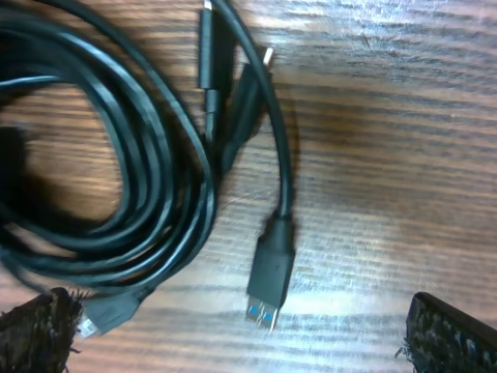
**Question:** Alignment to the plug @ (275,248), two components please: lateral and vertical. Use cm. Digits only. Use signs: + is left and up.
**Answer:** (-1.0, 0.4)

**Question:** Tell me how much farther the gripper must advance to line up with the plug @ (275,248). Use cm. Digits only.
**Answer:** 2.4

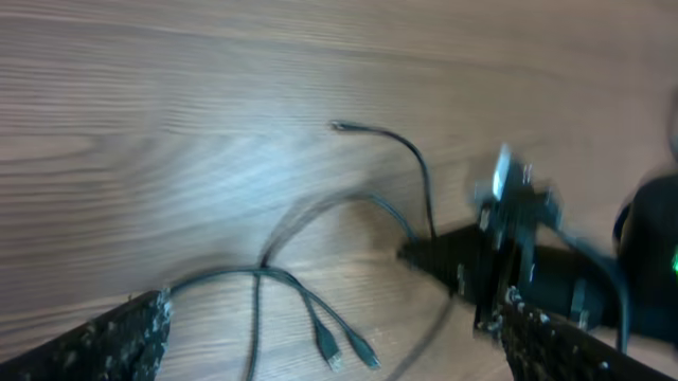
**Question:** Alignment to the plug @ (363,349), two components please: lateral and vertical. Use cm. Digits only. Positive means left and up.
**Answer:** (-2.4, -22.3)

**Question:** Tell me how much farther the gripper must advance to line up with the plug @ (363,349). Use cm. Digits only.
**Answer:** 16.9

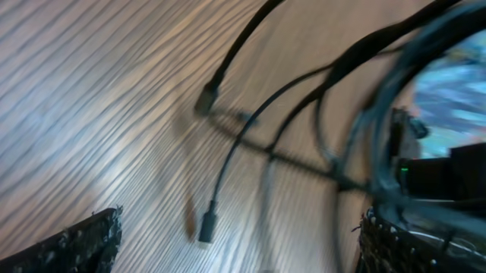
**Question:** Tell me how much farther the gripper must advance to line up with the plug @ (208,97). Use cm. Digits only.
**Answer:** 16.5

